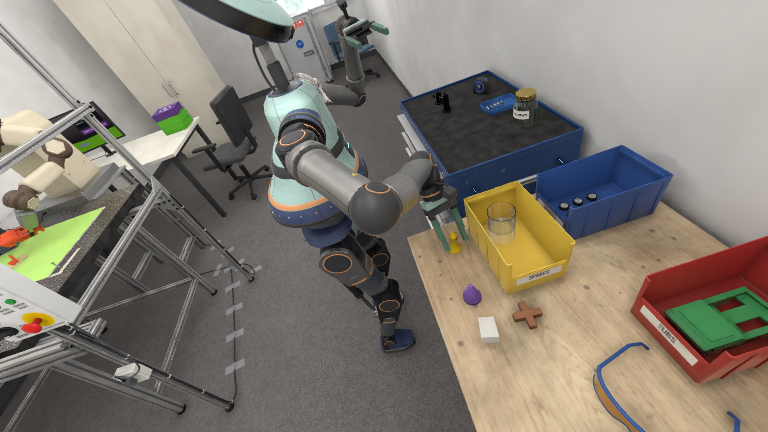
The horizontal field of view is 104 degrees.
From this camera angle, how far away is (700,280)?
1.915ft

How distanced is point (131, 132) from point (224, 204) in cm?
206.8

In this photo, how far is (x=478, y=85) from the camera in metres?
1.296

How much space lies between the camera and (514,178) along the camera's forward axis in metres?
1.034

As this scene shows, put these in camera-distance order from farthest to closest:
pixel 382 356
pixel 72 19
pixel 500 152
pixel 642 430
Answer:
pixel 72 19 → pixel 382 356 → pixel 500 152 → pixel 642 430

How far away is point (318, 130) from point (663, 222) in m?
0.876

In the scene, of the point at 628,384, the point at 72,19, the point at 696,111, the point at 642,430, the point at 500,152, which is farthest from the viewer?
the point at 72,19

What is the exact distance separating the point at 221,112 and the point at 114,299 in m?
1.833

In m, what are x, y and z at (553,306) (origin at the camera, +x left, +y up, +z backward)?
(-0.374, -0.200, -0.662)

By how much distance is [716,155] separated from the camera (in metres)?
0.622

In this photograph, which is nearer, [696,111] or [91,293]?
[696,111]

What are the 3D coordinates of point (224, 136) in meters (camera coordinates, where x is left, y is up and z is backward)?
(2.290, 1.141, -4.308)

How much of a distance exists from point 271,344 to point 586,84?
1.981 meters

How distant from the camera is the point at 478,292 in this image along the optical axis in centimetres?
70.9

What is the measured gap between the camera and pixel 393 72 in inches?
172.65

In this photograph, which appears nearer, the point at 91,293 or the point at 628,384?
the point at 628,384

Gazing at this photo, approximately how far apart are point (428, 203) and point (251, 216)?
254.6cm

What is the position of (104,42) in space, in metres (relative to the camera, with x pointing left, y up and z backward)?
(3.155, 1.958, -3.387)

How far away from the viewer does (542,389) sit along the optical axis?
56.2cm

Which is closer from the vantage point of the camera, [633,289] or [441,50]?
[633,289]

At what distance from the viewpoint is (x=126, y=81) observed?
3661mm

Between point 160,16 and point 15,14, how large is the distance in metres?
1.267

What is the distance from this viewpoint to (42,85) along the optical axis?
303.0 centimetres
